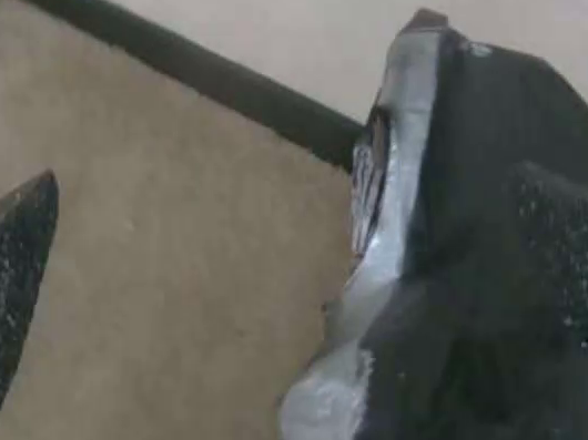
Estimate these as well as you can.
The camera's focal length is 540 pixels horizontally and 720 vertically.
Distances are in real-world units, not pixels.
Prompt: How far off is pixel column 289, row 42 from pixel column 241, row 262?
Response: Approximately 18.3 centimetres.

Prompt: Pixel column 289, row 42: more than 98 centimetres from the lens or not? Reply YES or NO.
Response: NO

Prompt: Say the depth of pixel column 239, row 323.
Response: Somewhere near 53.5 centimetres.

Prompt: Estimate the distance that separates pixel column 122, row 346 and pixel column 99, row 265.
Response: Just about 7.6 centimetres.

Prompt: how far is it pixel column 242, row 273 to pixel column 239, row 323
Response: approx 4.4 centimetres

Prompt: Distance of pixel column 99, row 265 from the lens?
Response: Roughly 54.2 centimetres.

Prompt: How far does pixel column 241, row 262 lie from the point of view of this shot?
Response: It's about 56.7 centimetres away.

